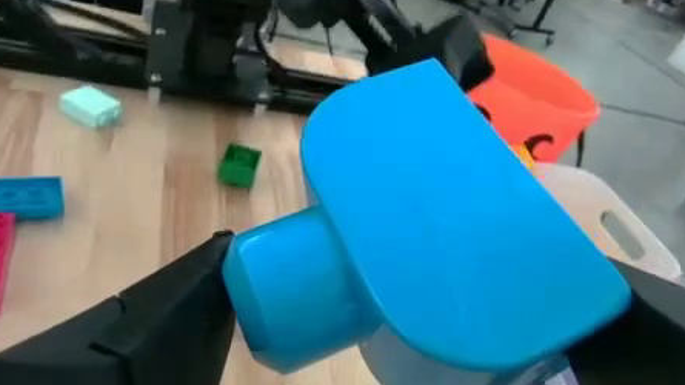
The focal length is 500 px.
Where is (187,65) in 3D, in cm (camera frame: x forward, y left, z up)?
(51.1, 16.0, 13.1)

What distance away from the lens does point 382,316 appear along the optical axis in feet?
0.250

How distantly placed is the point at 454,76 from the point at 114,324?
0.185 m

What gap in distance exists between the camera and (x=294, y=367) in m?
0.086

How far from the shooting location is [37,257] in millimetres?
322

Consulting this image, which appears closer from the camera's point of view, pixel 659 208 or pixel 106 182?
pixel 106 182

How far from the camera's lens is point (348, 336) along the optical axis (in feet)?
0.280

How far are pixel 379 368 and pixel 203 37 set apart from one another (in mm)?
458

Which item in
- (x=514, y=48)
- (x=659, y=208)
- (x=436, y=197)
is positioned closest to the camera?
(x=436, y=197)

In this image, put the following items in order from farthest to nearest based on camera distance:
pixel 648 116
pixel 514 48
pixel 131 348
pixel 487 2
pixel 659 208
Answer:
pixel 487 2, pixel 648 116, pixel 659 208, pixel 514 48, pixel 131 348

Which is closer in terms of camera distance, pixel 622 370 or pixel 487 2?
pixel 622 370

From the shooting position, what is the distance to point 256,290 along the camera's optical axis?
3.19 inches

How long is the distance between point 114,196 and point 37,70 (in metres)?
0.181

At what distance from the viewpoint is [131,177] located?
1.327ft

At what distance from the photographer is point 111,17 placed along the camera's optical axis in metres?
0.578

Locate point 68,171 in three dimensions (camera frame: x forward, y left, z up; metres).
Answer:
(0.388, 0.212, 0.016)

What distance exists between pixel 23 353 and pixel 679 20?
21.999 ft

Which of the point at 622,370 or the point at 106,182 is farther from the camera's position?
the point at 106,182

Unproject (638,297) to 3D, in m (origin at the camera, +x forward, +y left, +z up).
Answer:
(0.076, -0.045, -0.016)

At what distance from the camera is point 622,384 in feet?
0.264

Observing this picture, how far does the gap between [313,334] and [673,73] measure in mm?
6109

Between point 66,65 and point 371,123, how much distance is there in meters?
0.471

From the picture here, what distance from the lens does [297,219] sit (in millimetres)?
89
